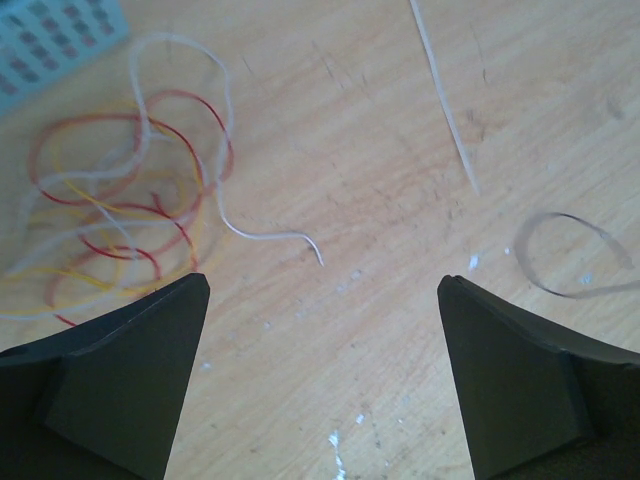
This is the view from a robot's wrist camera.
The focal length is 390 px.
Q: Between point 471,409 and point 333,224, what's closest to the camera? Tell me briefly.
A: Between point 471,409 and point 333,224, the one closer to the camera is point 471,409.
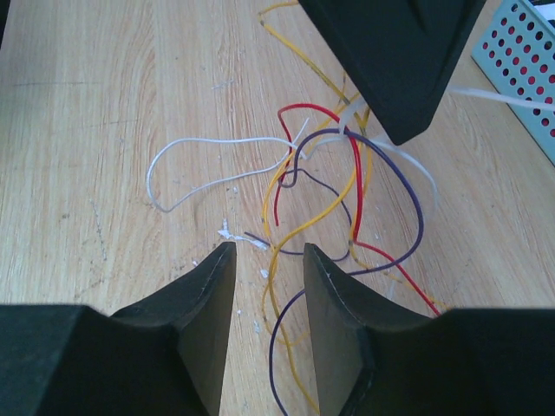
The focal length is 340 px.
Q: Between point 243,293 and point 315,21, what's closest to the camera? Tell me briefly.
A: Between point 243,293 and point 315,21, the one closer to the camera is point 315,21.
